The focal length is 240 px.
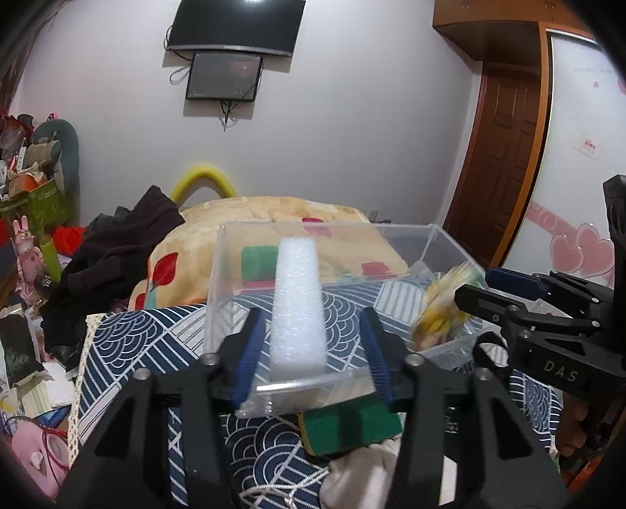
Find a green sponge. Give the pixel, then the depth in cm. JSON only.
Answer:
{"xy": [348, 423], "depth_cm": 12.4}

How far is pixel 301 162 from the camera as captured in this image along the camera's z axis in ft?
4.742

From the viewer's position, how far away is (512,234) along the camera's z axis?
96.0cm

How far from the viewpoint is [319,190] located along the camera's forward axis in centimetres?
159.5

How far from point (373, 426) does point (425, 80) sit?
2.068 meters

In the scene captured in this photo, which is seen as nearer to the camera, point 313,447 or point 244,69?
point 313,447

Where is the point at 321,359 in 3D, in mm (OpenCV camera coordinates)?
(4, 54, 114)

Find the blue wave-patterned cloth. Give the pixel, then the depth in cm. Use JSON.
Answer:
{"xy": [129, 337], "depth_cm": 16.3}

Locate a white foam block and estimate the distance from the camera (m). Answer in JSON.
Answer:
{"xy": [299, 309], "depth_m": 0.134}

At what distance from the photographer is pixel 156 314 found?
0.196 m

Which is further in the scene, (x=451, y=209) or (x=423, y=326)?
(x=451, y=209)

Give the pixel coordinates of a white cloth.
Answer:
(360, 474)

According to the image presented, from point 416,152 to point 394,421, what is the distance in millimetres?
1960

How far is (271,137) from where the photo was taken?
1.298 m

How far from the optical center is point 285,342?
0.382 ft

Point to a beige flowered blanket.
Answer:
(250,216)

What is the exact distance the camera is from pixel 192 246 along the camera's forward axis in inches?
18.79

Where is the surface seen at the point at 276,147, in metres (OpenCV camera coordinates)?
(-0.223, -0.640, 1.342)

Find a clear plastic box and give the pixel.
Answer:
(446, 251)

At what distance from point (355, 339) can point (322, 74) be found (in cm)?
150.3

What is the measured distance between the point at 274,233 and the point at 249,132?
4.136 ft

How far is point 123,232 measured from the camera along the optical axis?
54.4 centimetres

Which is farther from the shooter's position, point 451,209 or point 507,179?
point 451,209
